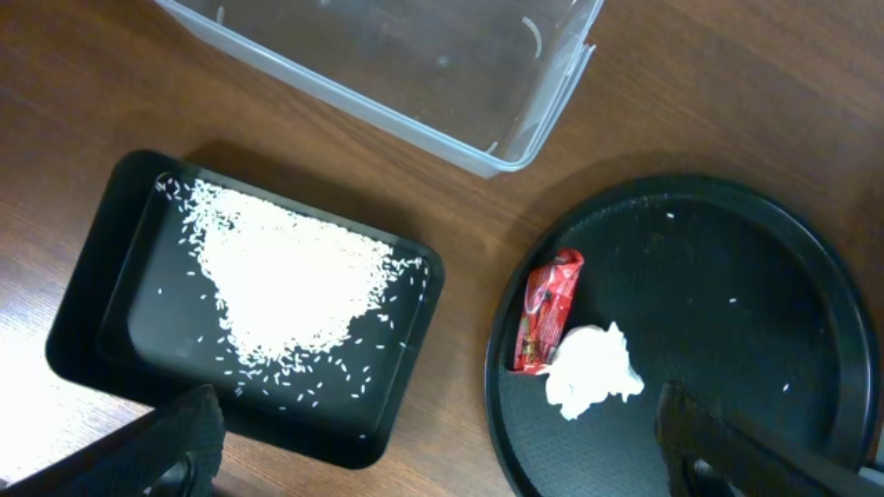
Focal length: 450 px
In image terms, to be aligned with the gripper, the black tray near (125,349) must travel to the right.
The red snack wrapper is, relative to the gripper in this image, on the right.
